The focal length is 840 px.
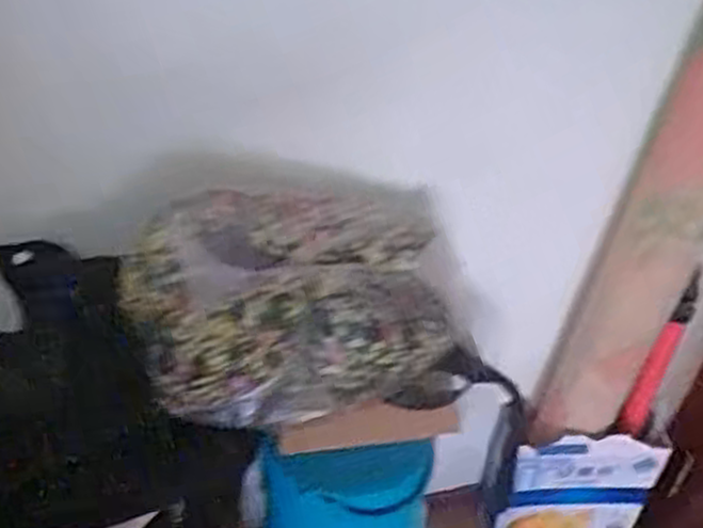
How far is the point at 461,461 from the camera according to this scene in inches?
64.09

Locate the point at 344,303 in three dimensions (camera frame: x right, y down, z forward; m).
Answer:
(-0.008, 0.043, 0.914)

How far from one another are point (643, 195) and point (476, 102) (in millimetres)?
398

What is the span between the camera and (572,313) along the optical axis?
1366mm

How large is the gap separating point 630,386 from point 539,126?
0.622 m

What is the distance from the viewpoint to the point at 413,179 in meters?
1.035

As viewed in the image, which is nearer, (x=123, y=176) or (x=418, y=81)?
(x=418, y=81)

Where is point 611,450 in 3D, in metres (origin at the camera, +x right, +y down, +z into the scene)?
(0.458, 0.330, 1.507)

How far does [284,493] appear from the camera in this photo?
114.0 cm

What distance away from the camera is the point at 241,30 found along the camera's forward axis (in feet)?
2.162

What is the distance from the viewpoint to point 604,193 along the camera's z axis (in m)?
1.172

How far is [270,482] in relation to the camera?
1124 mm

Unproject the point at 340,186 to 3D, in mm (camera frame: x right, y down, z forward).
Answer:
(-13, -92, 1005)

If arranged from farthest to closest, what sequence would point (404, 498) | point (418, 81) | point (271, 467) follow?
point (404, 498), point (271, 467), point (418, 81)

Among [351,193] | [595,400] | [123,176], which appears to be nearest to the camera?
[123,176]

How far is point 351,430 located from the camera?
1.126 meters

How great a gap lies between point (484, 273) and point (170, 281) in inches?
22.39

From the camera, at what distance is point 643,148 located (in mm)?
1142

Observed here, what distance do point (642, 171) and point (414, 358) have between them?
0.436 metres

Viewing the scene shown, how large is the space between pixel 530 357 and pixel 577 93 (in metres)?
0.575

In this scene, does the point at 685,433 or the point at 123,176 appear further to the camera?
the point at 685,433

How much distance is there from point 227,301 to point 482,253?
0.495 m

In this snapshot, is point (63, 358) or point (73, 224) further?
point (73, 224)
